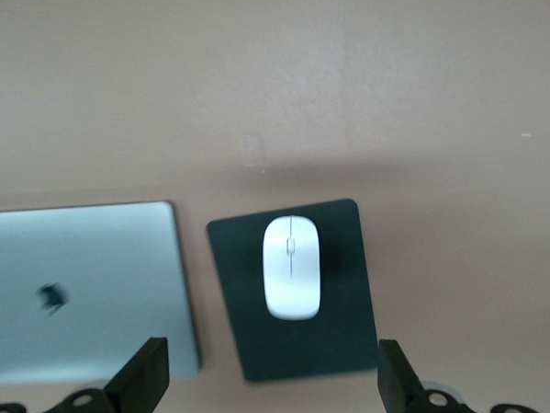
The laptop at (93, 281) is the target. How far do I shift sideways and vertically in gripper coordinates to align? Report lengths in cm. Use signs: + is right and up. (-22, -3)
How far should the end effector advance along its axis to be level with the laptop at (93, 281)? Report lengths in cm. 23
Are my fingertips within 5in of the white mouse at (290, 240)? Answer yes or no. No.
